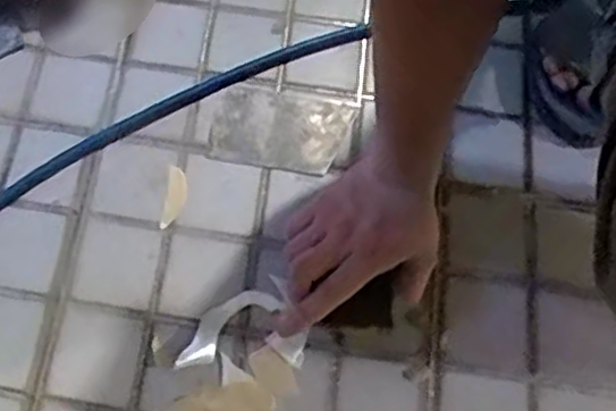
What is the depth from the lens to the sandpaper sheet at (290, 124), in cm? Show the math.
Edges: (204, 103), (352, 125)
Actual size parallel to the image plane ≈ 13.5 cm
Size in pixels = sqrt((352 - 204)^2 + (125 - 103)^2) = 150 px
Focal length ≈ 760 px
Depth = focal length * actual size / size in pixels = 760 * 13.5 / 150 = 68.4 cm
